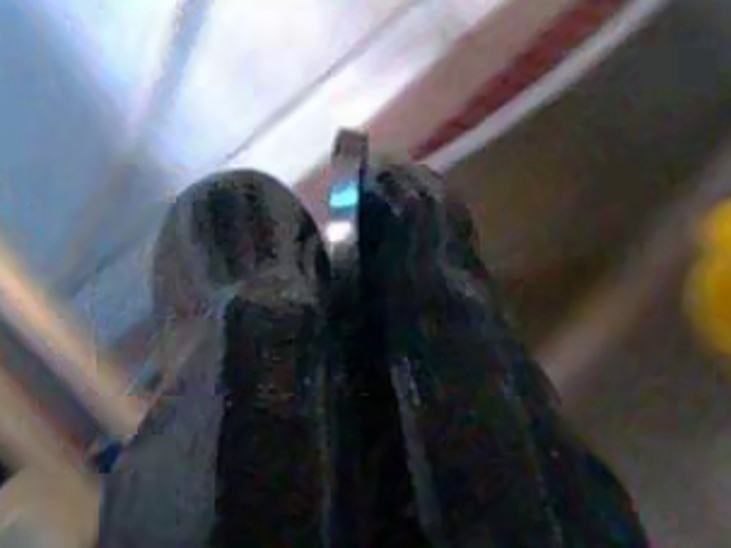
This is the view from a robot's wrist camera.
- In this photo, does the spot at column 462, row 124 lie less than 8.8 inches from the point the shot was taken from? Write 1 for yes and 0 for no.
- 0
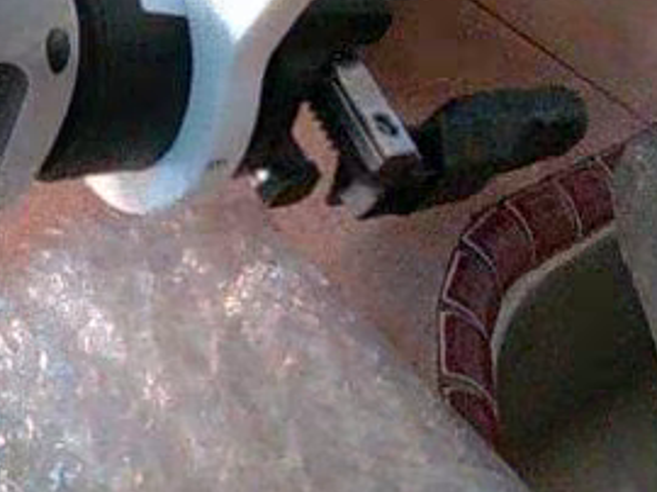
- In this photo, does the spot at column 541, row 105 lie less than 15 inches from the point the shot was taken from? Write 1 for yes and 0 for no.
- 1
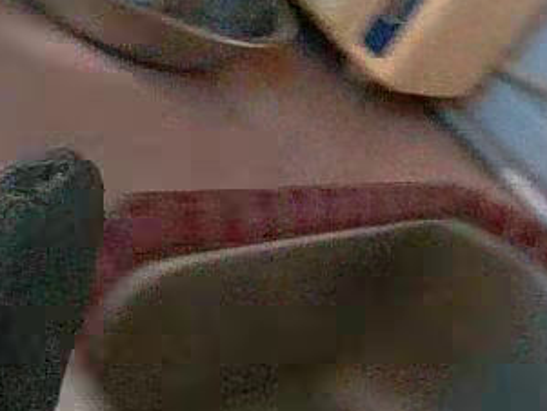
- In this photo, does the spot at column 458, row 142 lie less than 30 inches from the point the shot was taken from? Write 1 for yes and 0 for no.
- 1
